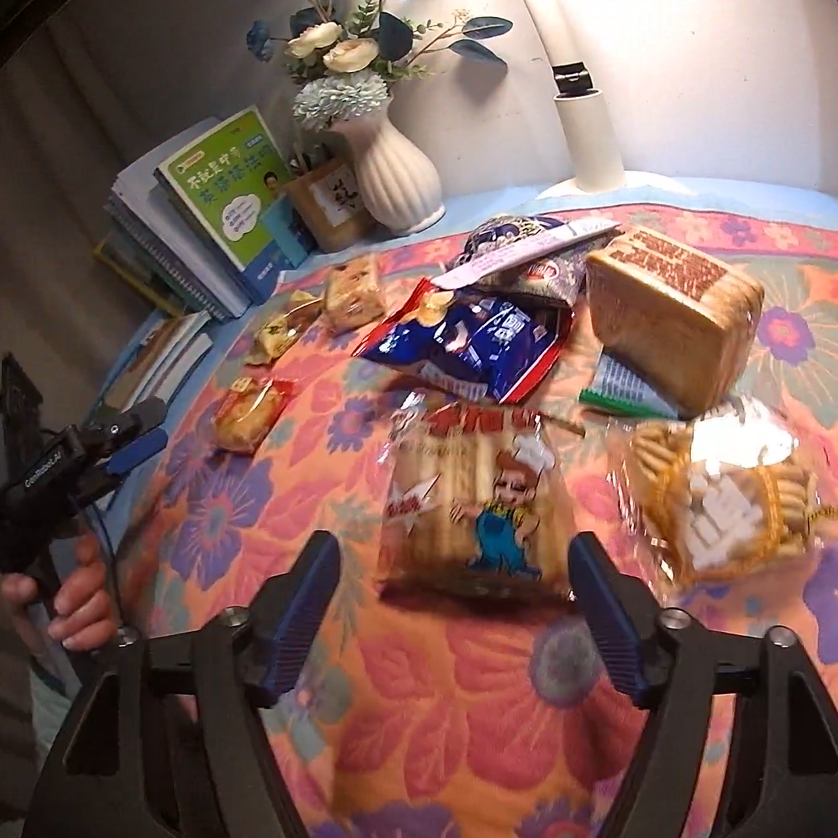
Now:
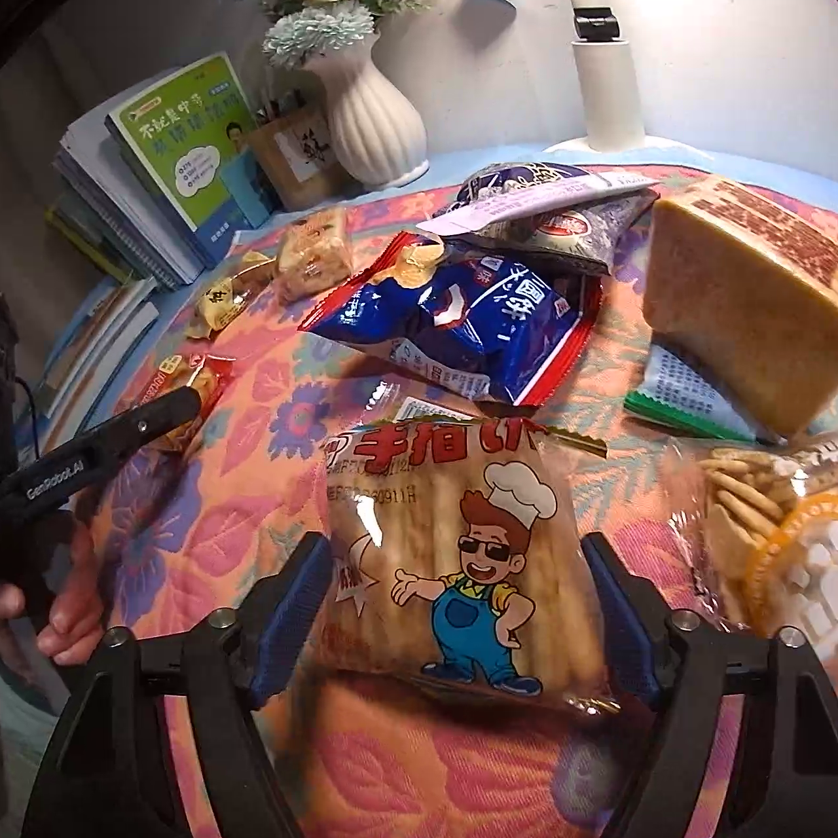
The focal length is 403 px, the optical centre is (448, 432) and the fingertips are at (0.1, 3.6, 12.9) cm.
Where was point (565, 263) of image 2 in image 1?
[539, 300]
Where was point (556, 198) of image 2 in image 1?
[530, 253]
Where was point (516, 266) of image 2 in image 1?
[504, 305]
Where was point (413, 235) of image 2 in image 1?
[430, 283]
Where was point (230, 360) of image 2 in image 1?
[292, 381]
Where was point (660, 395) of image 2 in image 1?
[604, 390]
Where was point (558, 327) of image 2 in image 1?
[537, 347]
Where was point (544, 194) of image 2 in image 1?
[521, 250]
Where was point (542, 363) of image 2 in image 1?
[522, 374]
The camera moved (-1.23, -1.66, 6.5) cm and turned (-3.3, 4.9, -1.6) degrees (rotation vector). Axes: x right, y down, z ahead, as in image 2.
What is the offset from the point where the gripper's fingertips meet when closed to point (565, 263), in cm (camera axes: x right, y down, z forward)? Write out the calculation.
Same point in image 1: (539, 300)
Lens distortion: too large to triangulate
Depth by eye ≈ 15.1 cm
Right of the camera ≈ 4.8 cm
Down from the camera ≈ -7.0 cm
Offset = (right, down, depth) - fingertips = (4.8, -7.0, 15.1) - (0.1, 3.6, 12.9) = (4.7, -10.6, 2.2) cm
Would the fingertips close on that exact spot? no
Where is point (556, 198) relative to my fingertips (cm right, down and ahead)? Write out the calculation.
Same point in image 1: (530, 253)
Lens distortion: too large to triangulate
Depth by eye ≈ 14.4 cm
Right of the camera ≈ 4.5 cm
Down from the camera ≈ -9.8 cm
Offset = (right, down, depth) - fingertips = (4.5, -9.8, 14.4) - (0.1, 3.6, 12.9) = (4.4, -13.4, 1.5) cm
Would the fingertips close on that exact spot? no
